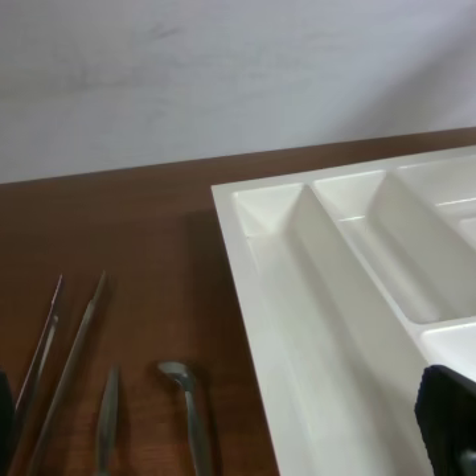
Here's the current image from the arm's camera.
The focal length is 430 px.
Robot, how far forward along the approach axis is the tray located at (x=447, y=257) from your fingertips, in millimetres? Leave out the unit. 224
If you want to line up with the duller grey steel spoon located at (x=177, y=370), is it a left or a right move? left
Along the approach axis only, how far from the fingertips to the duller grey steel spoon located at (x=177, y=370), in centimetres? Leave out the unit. 15.8
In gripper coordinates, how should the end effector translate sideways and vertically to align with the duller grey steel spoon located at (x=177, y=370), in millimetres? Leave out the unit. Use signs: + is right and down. [-28, 142]
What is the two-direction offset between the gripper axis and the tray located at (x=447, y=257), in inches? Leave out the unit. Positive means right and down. [7.1, 3.4]
